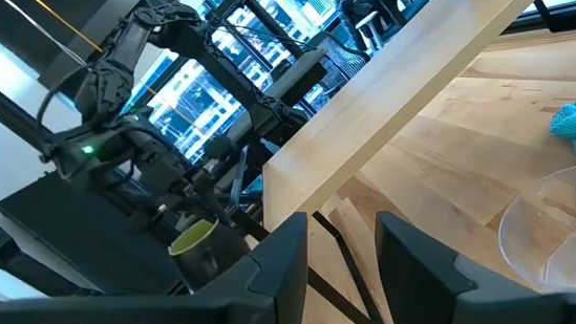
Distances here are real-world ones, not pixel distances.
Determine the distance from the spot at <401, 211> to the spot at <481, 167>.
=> 4.1 in
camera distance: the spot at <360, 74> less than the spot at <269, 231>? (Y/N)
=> N
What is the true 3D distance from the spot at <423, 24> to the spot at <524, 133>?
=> 6.1 in
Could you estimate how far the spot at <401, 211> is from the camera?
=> 15.9 in
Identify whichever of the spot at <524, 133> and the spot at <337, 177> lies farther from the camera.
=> the spot at <524, 133>
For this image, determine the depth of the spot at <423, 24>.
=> 13.9 in
